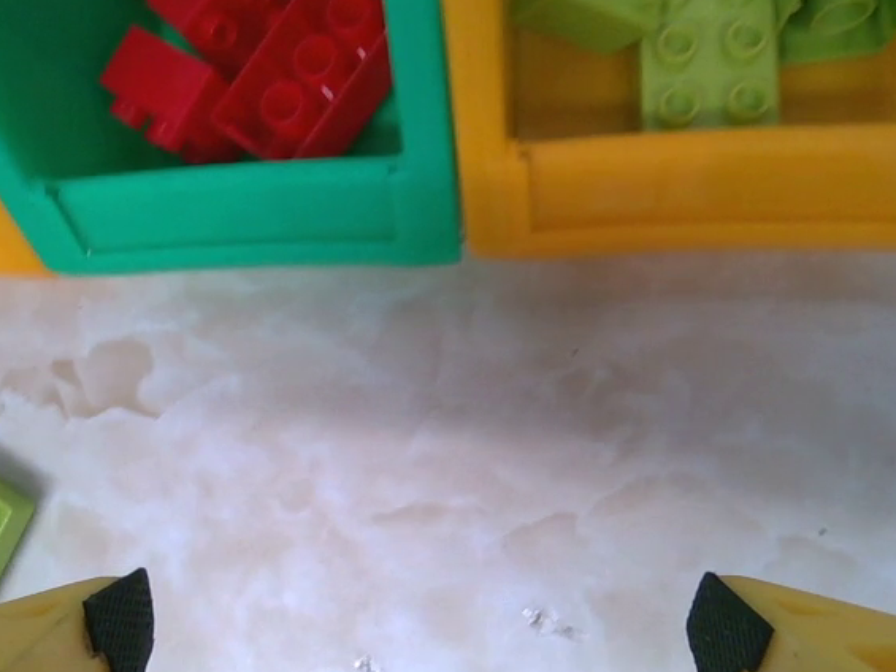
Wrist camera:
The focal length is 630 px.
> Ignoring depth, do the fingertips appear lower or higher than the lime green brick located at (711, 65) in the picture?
Lower.
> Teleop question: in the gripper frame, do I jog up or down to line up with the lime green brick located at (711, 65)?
Up.
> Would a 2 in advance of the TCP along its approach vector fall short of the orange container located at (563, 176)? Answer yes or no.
Yes.
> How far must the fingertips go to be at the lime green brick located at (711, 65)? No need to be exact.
6 in.
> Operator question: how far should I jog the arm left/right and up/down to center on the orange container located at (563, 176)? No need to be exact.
Right 1 in, up 2 in.
